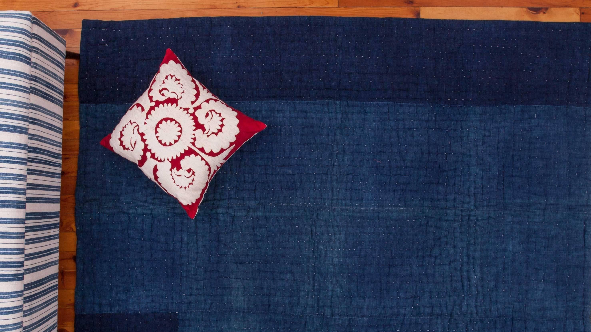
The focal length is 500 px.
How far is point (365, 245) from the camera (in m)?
1.792
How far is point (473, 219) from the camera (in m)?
1.788
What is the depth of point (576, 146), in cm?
179.9
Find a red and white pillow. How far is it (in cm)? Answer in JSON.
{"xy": [179, 133], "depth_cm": 164.3}
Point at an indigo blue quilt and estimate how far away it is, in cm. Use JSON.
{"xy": [348, 219], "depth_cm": 178.8}
